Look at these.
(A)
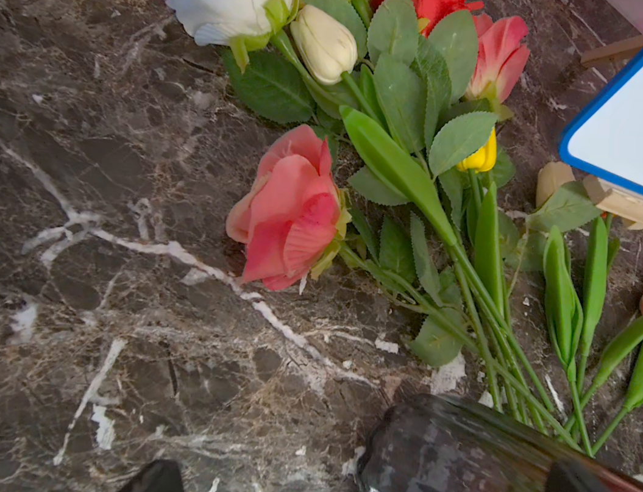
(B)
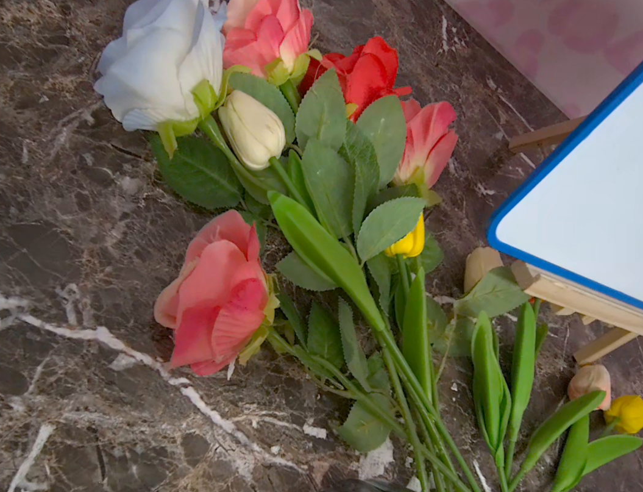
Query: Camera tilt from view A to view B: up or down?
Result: Up
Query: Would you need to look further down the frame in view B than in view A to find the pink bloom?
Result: Yes
